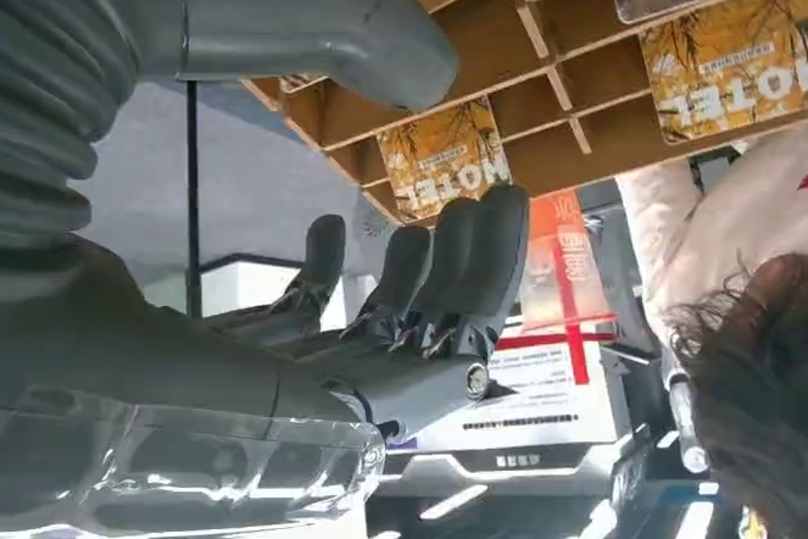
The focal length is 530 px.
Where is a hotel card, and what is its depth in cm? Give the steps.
Location: (444, 156)
Edge pixels: (389, 179), (501, 141)
Span in the image = sqrt((501 - 389)**2 + (179 - 141)**2) = 118 px
Physical span ~ 5.4 cm
Depth = focal length * physical span / span in the image = 530 * 5.4 / 118 = 24.3 cm
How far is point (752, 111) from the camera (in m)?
0.182
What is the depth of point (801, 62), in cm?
17.5
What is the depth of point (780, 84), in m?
0.178
